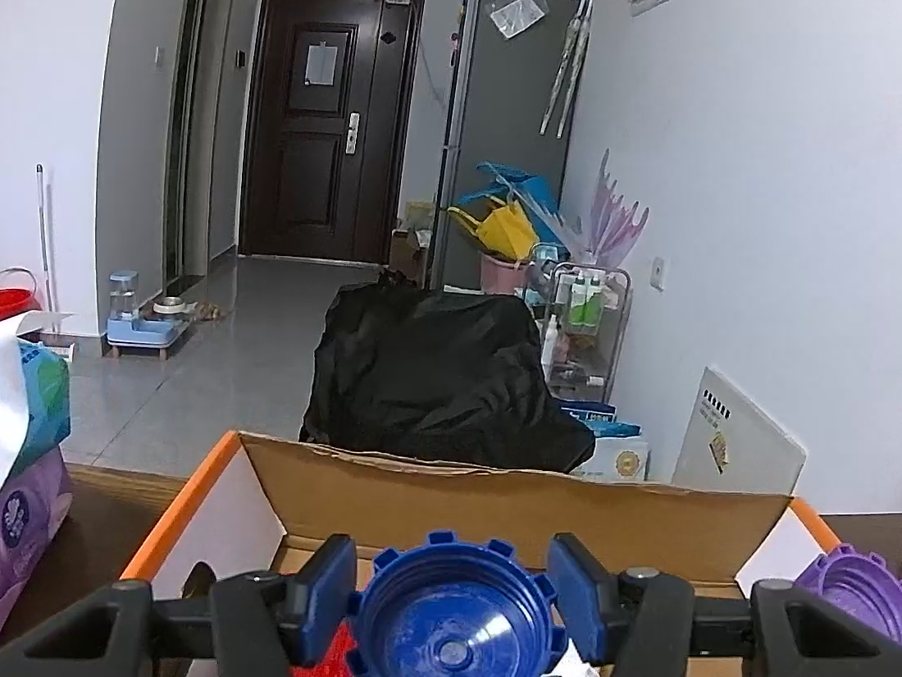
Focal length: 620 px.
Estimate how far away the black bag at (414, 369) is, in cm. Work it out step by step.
Real size ≈ 51.5 cm
Edges: (314, 351), (553, 395)
Size in pixels = √((553 − 314)² + (395 − 351)²) = 243 px
Distance from the camera = focal length × real size / size in pixels = 620 × 51.5 / 243 = 131.4 cm
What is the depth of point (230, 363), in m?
2.46
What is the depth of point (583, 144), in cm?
242.8
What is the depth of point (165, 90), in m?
2.58
